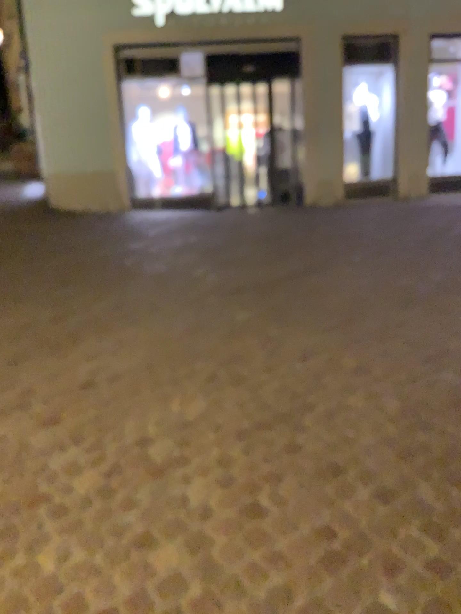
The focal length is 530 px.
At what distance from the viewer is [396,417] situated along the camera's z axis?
244 centimetres

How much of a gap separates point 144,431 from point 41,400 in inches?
24.5

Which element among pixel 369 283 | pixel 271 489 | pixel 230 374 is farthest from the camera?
pixel 369 283

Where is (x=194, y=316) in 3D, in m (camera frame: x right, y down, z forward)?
(-0.24, 0.11, 3.65)

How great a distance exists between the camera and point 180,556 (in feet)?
5.50

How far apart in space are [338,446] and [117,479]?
920 millimetres

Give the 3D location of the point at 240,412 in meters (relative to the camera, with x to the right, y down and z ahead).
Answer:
(0.05, 0.53, 2.49)

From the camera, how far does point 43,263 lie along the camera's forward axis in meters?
4.97

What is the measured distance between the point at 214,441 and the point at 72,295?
2.27m

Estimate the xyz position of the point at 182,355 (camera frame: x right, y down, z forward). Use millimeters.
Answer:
(-276, 321, 3088)

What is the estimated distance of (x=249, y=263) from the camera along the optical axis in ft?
15.9

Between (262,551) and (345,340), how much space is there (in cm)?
177

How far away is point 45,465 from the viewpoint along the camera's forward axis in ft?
6.97

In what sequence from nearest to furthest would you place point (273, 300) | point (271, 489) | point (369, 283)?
point (271, 489) < point (273, 300) < point (369, 283)

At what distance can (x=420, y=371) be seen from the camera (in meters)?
2.87

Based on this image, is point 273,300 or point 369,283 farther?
point 369,283

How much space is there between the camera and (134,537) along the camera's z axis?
175cm

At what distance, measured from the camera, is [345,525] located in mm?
1806

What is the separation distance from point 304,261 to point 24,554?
3.68 m

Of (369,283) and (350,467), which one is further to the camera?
(369,283)

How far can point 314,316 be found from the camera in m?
3.63

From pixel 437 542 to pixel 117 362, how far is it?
1.89 metres
